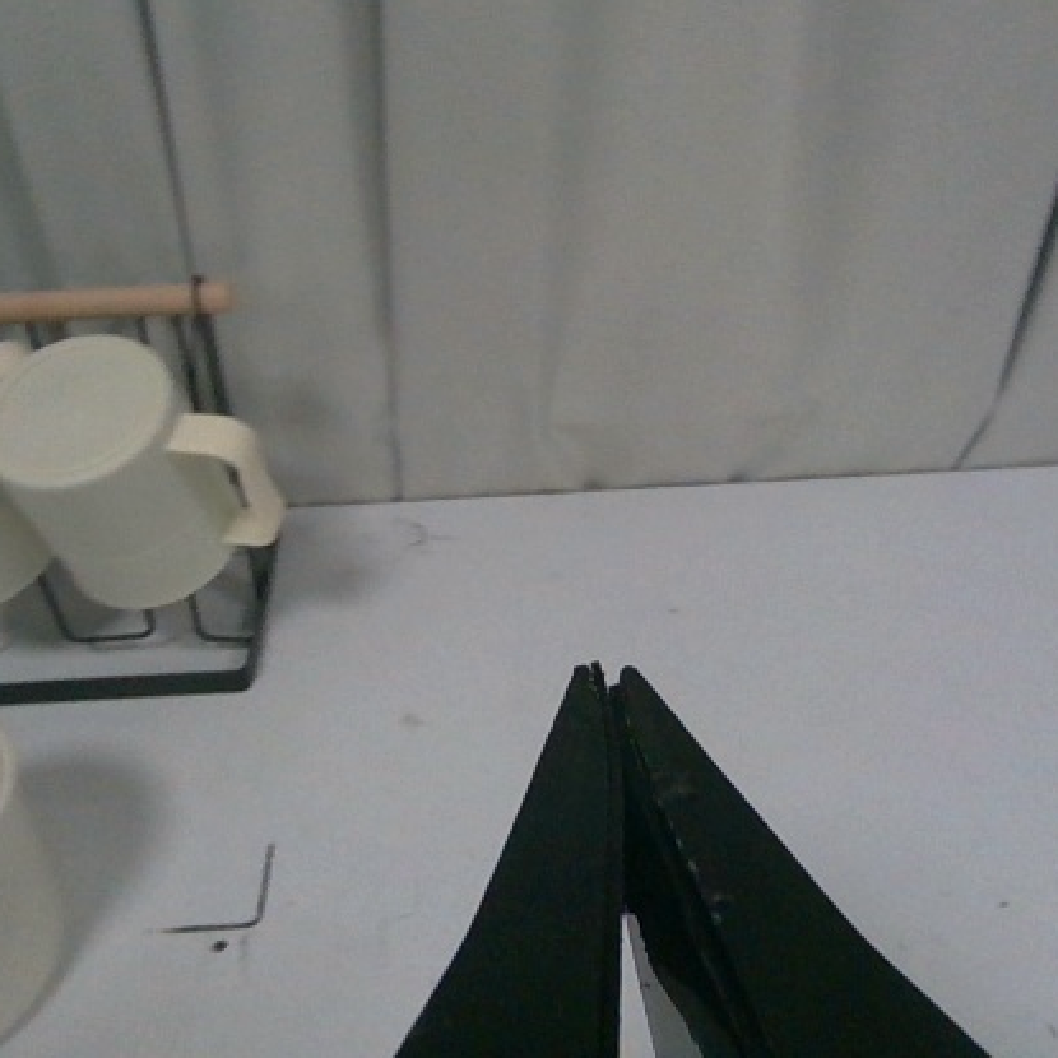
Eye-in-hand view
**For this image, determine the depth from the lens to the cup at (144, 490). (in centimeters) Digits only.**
38.7

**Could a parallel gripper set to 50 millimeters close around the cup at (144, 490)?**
no

